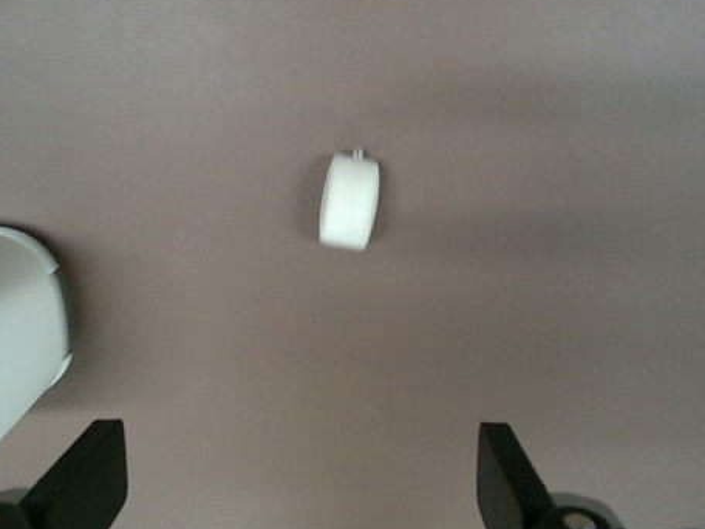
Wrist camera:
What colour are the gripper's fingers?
The gripper's fingers are black.
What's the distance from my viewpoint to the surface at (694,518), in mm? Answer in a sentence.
From the lens, the surface at (694,518) is about 539 mm away.
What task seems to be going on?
Probably picking up a small object.
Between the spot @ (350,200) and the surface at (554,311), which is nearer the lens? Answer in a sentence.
Depth-wise, of the surface at (554,311) and the spot @ (350,200), the nearer is the spot @ (350,200).
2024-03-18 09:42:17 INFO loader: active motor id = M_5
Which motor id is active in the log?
The active motor id is M_5.
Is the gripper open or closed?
It's open.
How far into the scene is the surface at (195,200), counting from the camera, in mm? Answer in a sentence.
The camera's distance to the surface at (195,200) comes out to 432 mm.
